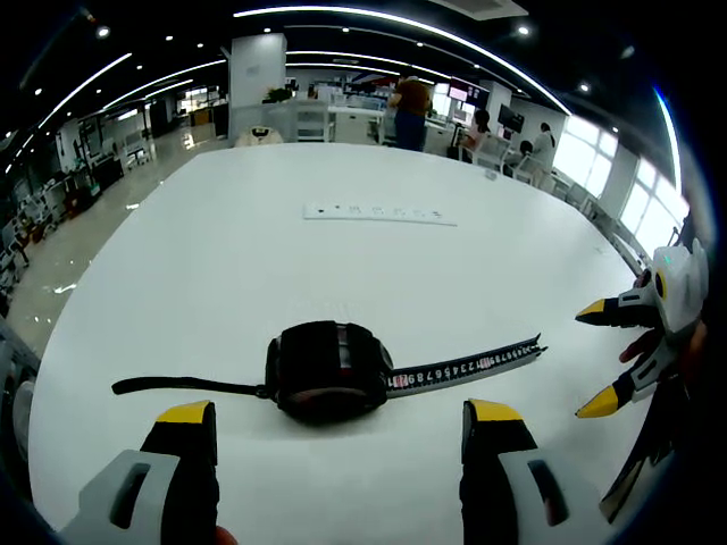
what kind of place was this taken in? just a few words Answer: a large open office
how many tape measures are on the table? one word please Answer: one
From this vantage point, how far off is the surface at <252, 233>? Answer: 338 millimetres
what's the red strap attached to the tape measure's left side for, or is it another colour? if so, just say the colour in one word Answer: black
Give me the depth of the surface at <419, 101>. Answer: 1953 millimetres
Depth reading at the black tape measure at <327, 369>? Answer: 126 millimetres
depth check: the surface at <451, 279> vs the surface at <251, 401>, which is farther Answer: the surface at <451, 279>
